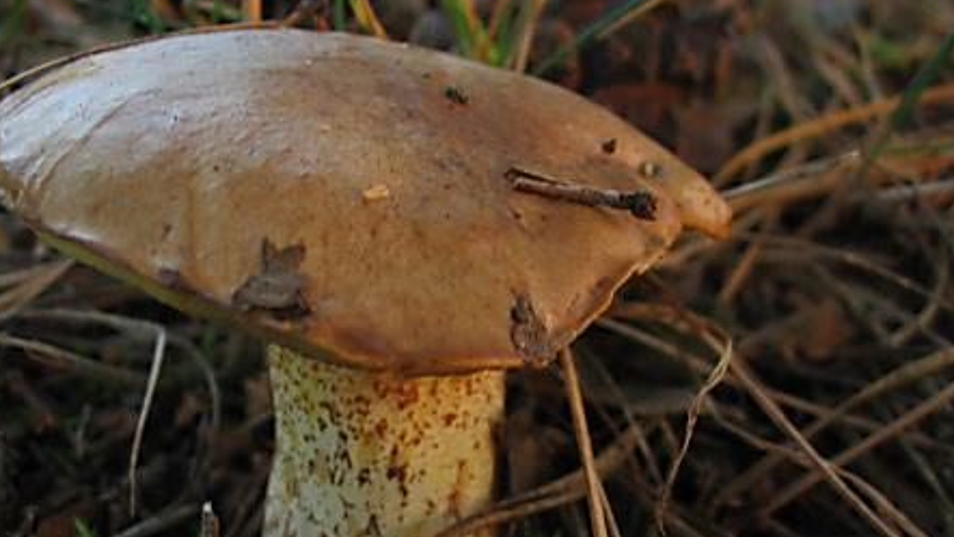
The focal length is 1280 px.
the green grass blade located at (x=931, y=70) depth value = 0.169 m
